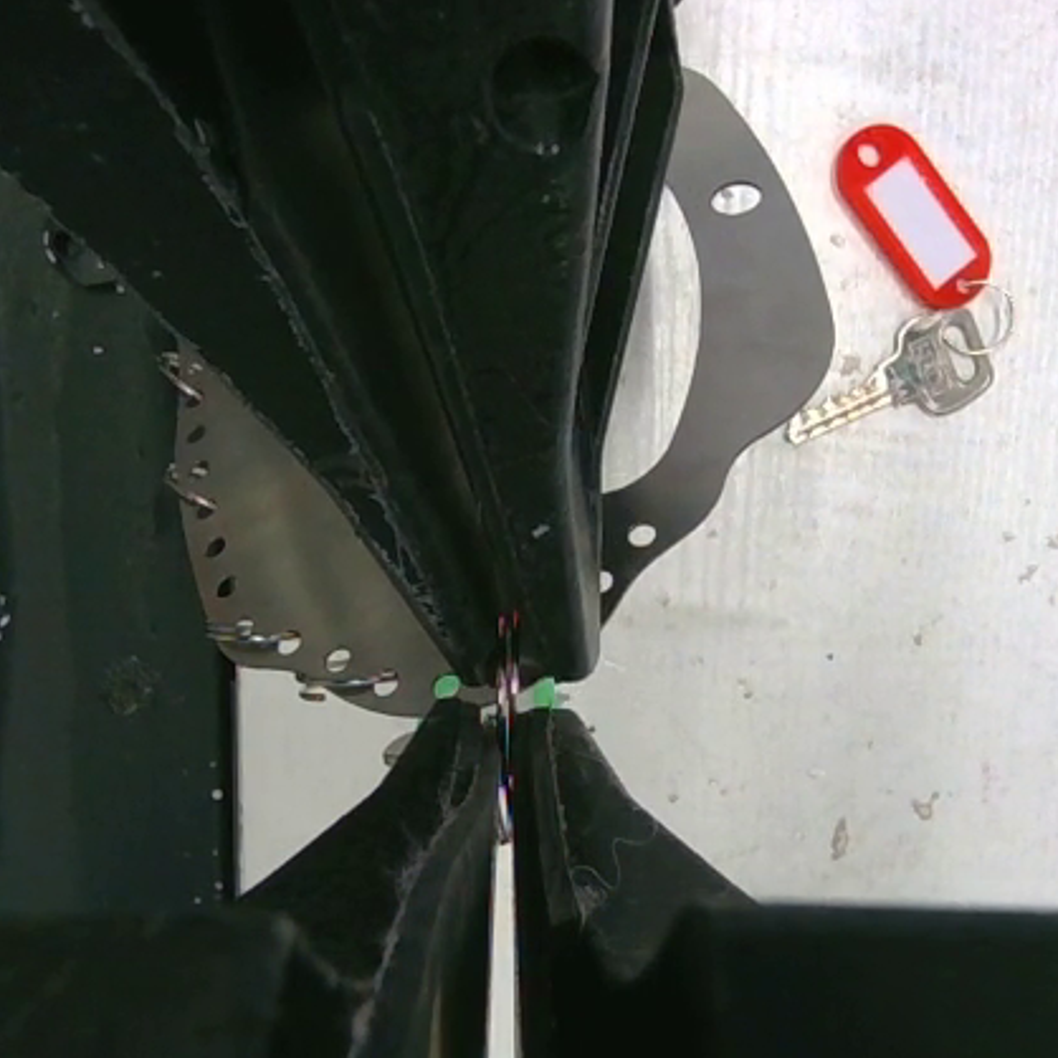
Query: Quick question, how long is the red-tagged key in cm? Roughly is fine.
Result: Roughly 5 cm.
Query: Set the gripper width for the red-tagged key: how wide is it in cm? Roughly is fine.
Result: Roughly 2 cm.
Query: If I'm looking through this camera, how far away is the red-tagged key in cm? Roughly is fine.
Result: Roughly 27 cm.
